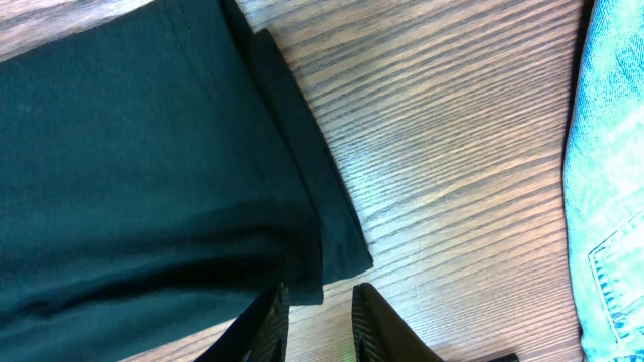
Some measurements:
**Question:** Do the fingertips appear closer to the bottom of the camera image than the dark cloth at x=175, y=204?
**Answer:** yes

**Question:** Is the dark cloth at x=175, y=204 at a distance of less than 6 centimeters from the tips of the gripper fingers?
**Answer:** no

